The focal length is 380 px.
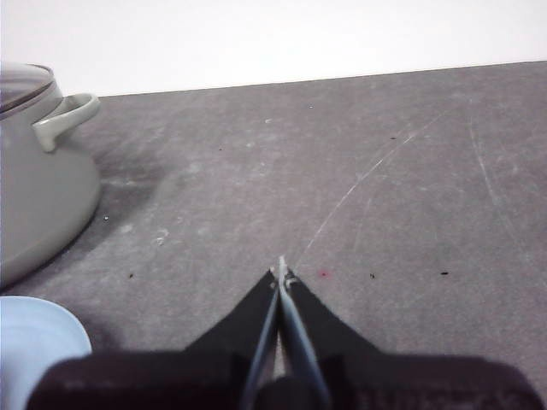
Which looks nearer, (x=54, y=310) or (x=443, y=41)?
(x=54, y=310)

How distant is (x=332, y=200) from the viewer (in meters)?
0.38

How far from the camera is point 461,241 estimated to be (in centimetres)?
31.2

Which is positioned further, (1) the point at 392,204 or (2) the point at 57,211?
(1) the point at 392,204

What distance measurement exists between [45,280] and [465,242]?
34.7 centimetres

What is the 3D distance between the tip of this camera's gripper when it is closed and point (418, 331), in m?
0.15

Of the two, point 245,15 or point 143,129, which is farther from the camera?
point 245,15

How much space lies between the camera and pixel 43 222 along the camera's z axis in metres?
0.31

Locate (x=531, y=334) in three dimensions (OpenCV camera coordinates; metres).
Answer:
(0.154, 0.080, 0.237)

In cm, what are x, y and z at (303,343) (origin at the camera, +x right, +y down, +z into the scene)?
(0.5, 3.1, 8.4)

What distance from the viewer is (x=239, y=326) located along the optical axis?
8.8cm

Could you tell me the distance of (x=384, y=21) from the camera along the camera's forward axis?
0.65 metres

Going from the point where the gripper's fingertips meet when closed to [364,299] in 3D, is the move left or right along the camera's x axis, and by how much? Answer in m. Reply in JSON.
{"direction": "right", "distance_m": 0.060}

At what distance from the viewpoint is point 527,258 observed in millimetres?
289

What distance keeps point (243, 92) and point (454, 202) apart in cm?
45.9

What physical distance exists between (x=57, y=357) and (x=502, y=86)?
65.5cm

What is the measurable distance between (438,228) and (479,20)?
0.49 m

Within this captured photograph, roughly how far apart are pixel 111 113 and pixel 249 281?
1.679ft

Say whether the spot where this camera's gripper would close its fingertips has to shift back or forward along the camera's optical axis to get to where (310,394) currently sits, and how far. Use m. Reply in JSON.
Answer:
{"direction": "back", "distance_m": 0.053}

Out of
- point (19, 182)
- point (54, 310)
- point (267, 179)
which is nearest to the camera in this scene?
point (54, 310)

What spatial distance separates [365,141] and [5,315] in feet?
1.31

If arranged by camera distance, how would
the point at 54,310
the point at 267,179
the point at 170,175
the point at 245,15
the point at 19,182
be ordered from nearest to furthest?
the point at 54,310 < the point at 19,182 < the point at 267,179 < the point at 170,175 < the point at 245,15

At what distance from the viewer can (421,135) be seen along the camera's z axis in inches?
18.92

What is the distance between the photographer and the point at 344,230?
1.115 ft

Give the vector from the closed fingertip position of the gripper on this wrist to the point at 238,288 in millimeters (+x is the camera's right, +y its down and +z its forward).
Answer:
(-32, 39, 161)

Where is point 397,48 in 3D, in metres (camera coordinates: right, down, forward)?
(0.204, -0.272, 0.675)

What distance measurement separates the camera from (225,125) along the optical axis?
0.58 m
